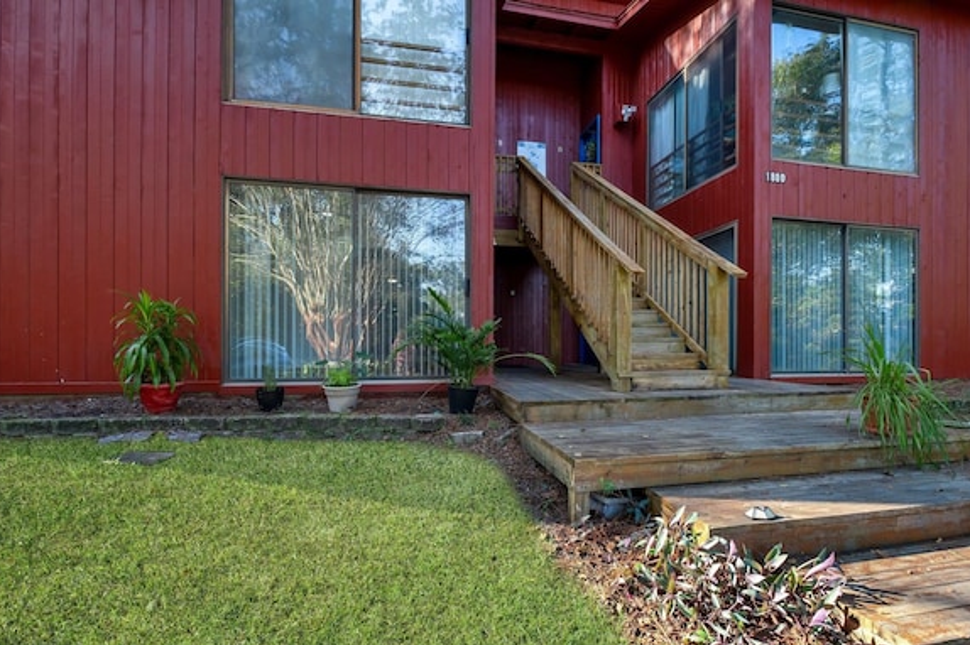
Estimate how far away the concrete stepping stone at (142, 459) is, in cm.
324.8
